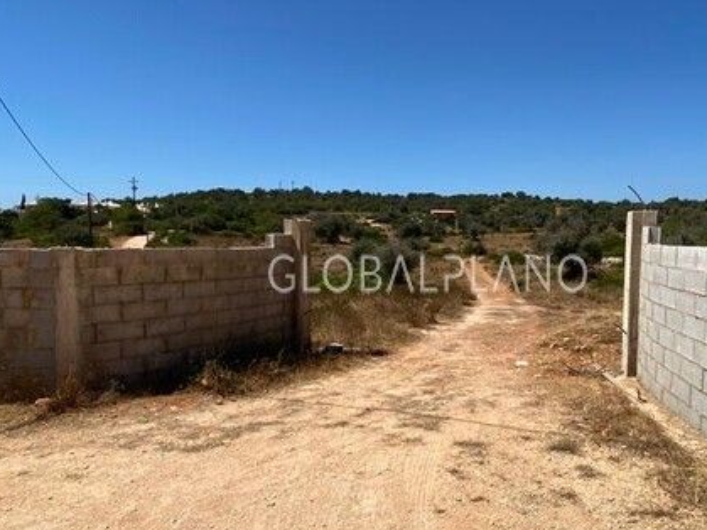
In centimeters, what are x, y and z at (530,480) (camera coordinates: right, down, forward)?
(134, 162, 481)

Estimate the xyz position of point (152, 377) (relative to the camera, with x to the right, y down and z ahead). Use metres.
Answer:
(-2.36, 1.35, 8.18)

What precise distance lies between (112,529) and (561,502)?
2.86m

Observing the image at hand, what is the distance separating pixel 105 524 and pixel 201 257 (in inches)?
196

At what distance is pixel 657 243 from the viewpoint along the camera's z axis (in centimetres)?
783

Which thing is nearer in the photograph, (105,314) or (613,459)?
(613,459)

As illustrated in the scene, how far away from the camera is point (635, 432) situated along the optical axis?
5948mm

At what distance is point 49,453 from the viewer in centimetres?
568

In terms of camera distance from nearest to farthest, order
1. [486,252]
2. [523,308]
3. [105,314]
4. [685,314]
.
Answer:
1. [685,314]
2. [105,314]
3. [523,308]
4. [486,252]

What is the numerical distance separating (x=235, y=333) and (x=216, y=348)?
16.7 inches

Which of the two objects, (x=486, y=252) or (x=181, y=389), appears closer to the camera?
(x=181, y=389)

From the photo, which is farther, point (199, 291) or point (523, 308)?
point (523, 308)

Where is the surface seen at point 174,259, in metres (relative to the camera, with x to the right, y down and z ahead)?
(-2.17, -0.07, 8.45)

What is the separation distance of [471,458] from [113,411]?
12.4 feet

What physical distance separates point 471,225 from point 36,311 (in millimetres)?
35889

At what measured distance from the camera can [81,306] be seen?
7.50 m

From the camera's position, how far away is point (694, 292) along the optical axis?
6213 millimetres

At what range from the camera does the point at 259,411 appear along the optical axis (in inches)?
280

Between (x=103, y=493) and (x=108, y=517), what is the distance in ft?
1.46

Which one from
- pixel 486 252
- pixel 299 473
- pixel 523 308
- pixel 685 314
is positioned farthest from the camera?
pixel 486 252

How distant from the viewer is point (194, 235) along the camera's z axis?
30.5 meters

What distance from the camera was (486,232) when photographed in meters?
39.6

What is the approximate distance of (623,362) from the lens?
8768 millimetres
